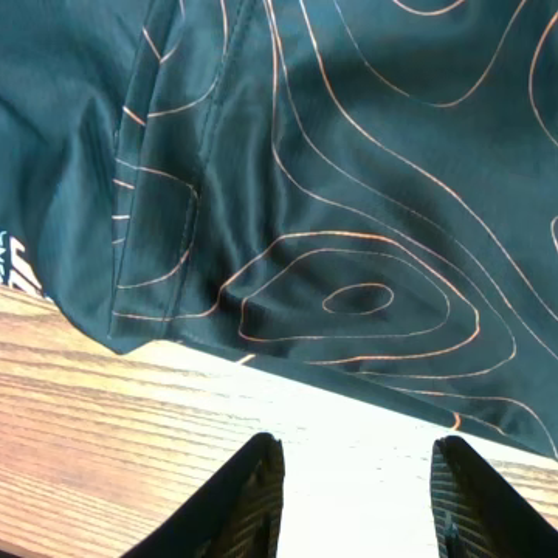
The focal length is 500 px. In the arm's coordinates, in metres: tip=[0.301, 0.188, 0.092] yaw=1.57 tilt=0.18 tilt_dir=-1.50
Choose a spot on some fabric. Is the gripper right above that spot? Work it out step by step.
Fabric: pixel (489, 203)
Where the gripper would land: (401, 272)
Error right in the image: about 0.027 m
Error up in the image: about 0.026 m
Image right, in the arm's axes = (cos(yaw), sin(yaw)) = (cos(1.57), sin(1.57)) = (0.001, 1.000)
Image up, in the arm's axes = (-sin(yaw), cos(yaw)) = (-1.000, 0.001)
Move = error right * image right + error up * image up = 0.027 * (0.001, 1.000) + 0.026 * (-1.000, 0.001) = (-0.026, 0.027) m
Target = tip + move = (0.301, 0.188) + (-0.026, 0.027) = (0.275, 0.215) m
Length of the move = sqrt((-0.026)^2 + 0.027^2) = 0.037 m
Lined up (within 0.02 m)? 0.037 >= 0.02, so no
